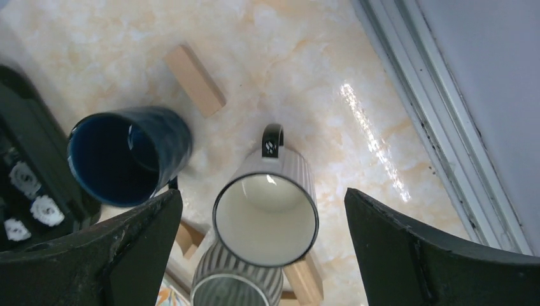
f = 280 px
<question>Using top-left origin pixel coordinates, which of the dark blue mug or the wooden block near (x=190, y=72) has the minimum vertical coordinate?</question>
<answer>the wooden block</answer>
<question>After spinning the image a full circle, would the dark blue mug lie right or left of centre?</question>
<answer>left</answer>
<question>If a crop mistakenly cut the dark blue mug out of the photo, which half was removed, left or right?</question>
<answer>left</answer>
